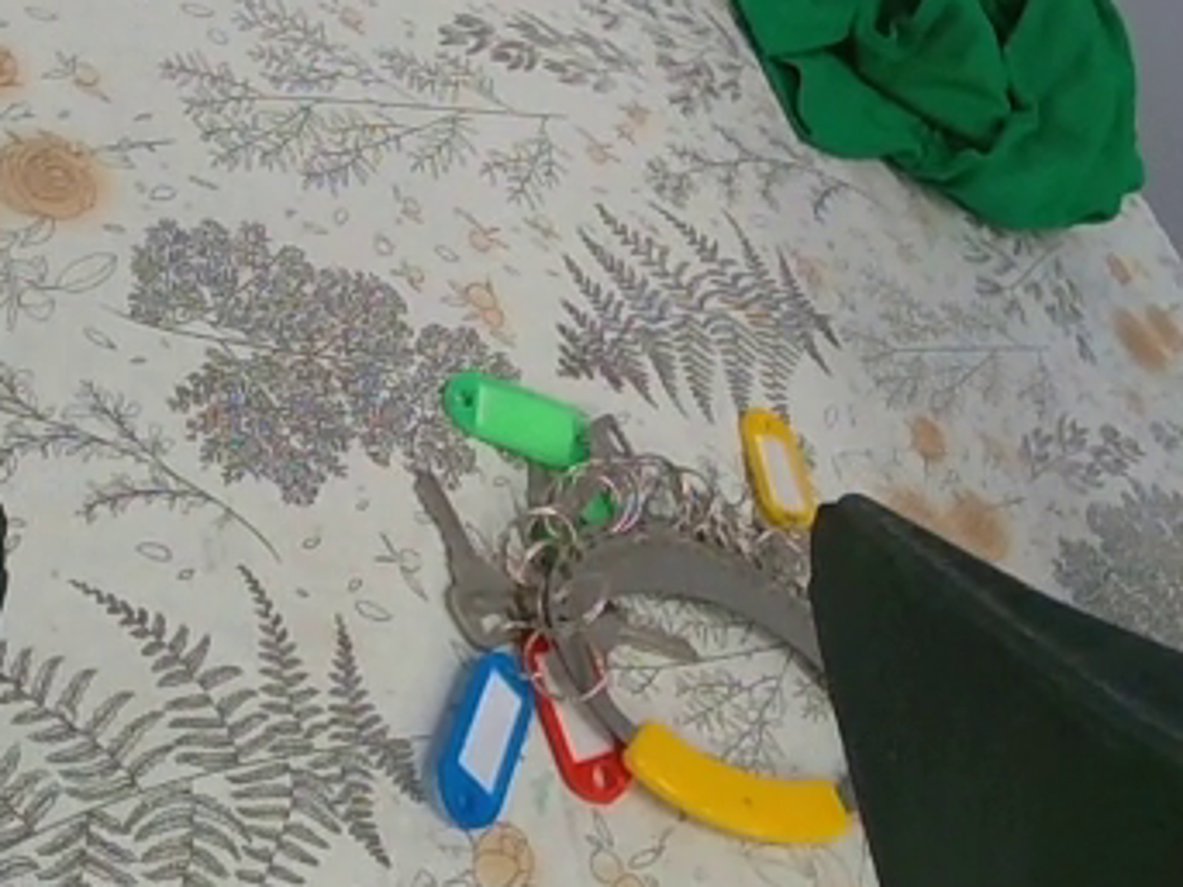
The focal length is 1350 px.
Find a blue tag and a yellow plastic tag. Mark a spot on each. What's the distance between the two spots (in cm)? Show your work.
Blue tag: pixel (488, 726), depth ≈ 33.5 cm
Yellow plastic tag: pixel (781, 478), depth ≈ 46.0 cm
Difference in the image plane ≈ 11.7 cm
Depth difference = 46.0 − 33.5 = 12.5 cm
Total distance = √(difference in the image plane² + depth difference²) = √(11.7² + 12.5²) = 17.1 cm
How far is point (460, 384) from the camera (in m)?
0.399
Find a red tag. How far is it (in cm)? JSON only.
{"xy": [598, 778], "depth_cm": 35.2}
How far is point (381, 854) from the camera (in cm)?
30.8
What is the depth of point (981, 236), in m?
0.649
